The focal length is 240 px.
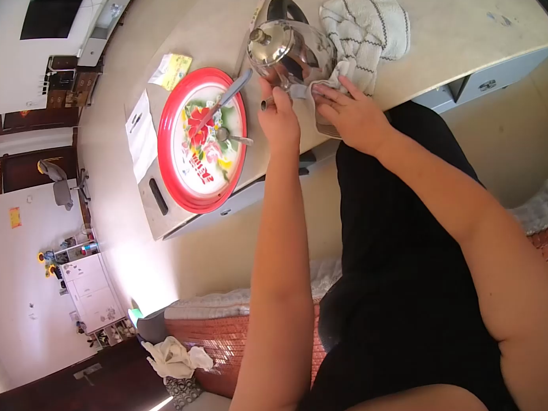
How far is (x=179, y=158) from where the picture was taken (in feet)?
2.314

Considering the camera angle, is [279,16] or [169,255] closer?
[279,16]

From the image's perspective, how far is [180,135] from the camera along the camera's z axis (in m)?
0.686

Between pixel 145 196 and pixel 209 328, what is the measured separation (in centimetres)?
59.9

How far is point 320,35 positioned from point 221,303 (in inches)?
38.61

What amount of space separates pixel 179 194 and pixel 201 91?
0.304 meters

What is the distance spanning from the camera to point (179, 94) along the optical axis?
627mm

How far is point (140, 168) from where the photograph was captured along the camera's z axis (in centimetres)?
85.6

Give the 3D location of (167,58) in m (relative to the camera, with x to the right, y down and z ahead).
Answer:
(-0.352, -0.463, 0.617)

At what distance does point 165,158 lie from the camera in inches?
28.08

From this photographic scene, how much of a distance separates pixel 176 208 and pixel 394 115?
2.444 ft

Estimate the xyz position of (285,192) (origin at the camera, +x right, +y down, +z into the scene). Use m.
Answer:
(0.016, -0.018, 0.332)

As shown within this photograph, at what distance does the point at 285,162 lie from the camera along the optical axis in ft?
1.099

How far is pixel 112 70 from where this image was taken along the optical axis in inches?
82.42

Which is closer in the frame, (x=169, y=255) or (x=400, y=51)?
(x=400, y=51)

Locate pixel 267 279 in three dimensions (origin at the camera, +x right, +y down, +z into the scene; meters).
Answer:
(-0.010, 0.094, 0.302)

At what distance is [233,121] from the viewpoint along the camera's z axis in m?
0.562

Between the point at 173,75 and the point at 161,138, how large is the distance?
0.205 metres

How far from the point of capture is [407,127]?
595mm

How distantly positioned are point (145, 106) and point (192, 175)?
1.394 ft
